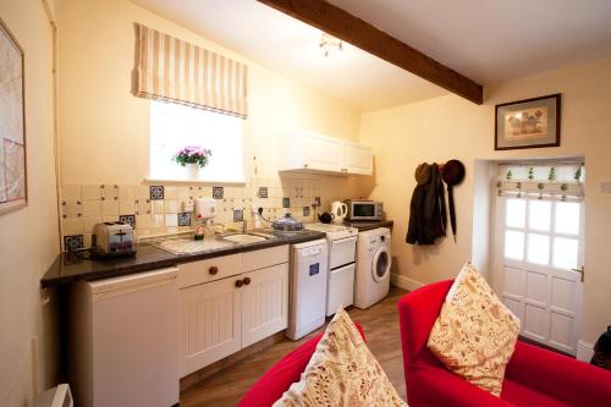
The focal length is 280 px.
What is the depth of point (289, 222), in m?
2.75
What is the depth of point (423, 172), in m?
3.31
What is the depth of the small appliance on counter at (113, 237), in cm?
166.2
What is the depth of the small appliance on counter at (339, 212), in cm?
352.1
